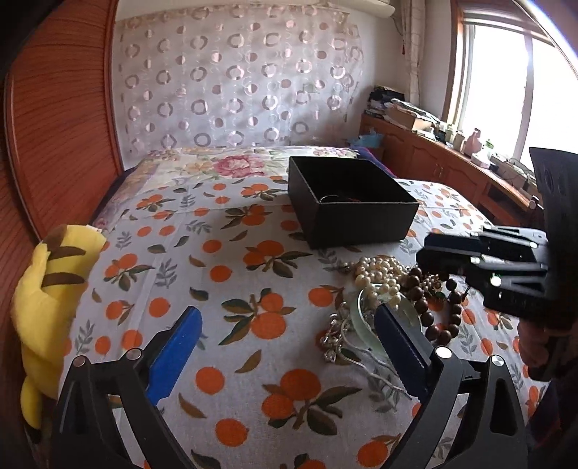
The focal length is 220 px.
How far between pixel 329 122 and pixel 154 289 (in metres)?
2.237

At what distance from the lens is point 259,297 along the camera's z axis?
0.186m

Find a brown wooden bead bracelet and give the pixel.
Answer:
[434, 307]

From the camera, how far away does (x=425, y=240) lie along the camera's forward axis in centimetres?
17.0

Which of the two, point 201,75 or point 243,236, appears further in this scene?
point 201,75

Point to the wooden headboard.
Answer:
(54, 126)

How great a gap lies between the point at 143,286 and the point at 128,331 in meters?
0.051

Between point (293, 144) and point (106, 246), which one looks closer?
point (106, 246)

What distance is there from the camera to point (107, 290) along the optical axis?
169mm

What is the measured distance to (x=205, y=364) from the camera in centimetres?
13.6

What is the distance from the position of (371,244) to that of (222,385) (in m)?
0.211

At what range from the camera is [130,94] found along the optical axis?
49.78 inches

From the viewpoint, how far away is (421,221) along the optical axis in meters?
0.299

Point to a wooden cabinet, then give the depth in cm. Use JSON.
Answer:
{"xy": [452, 170], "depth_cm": 114.2}

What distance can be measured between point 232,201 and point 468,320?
332 millimetres

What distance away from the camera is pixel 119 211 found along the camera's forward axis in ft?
2.000

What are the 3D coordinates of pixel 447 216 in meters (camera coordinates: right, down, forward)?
(0.285, -0.052, 0.322)

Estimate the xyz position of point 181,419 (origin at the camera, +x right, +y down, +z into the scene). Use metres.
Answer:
(-0.071, 0.116, 0.102)

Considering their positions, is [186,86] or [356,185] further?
[186,86]

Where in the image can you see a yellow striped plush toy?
(47,299)

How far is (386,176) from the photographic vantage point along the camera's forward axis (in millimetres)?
274

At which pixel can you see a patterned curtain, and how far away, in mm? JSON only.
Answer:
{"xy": [235, 90], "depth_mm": 1583}

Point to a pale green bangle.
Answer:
(361, 325)
